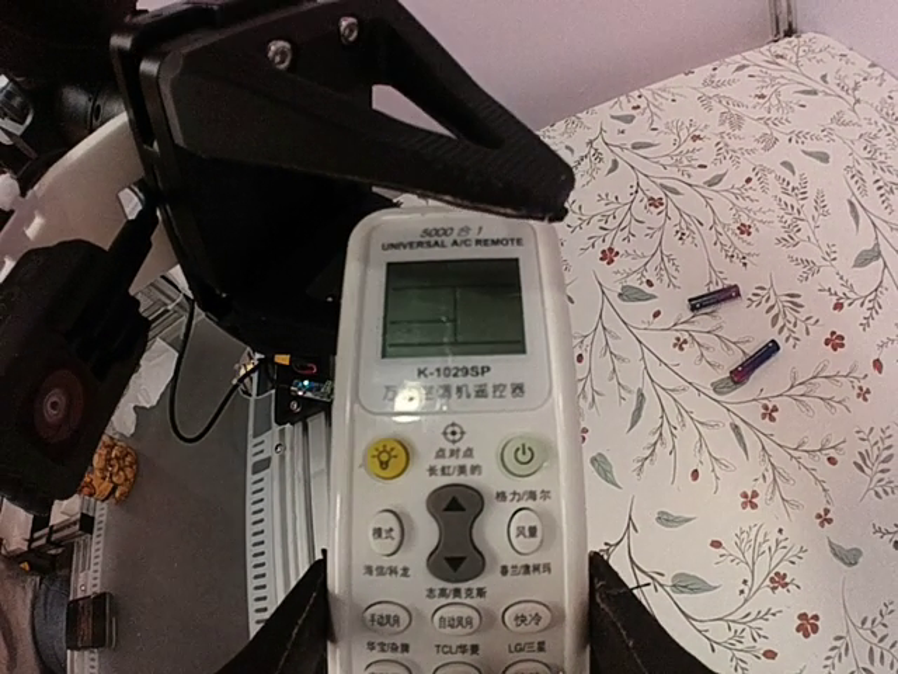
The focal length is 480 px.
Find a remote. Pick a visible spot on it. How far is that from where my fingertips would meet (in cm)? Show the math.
Where the fingertips would meet: at (457, 579), depth ≈ 9.3 cm
Remote: at (456, 558), depth ≈ 7.8 cm
Ahead = object depth − fingertip depth = 7.8 − 9.3 = -1.5 cm
Right of the fingertips ≈ 0.0 cm
Down from the fingertips ≈ -1.3 cm
Total distance = √(ahead² + right² + down²) = √((-1.5)² + 0.0² + (-1.3)²) = 2.0 cm
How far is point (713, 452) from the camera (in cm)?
28.3
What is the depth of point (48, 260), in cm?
7.1
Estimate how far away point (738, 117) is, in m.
0.418
